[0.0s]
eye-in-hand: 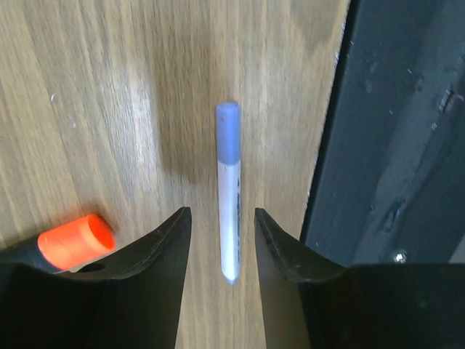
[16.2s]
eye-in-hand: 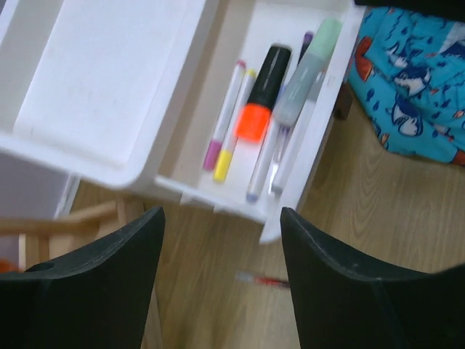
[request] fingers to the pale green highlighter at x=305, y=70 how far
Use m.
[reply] 0.188
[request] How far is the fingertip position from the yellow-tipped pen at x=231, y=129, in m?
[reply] 0.160
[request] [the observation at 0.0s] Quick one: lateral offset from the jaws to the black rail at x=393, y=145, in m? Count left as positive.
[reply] -0.100
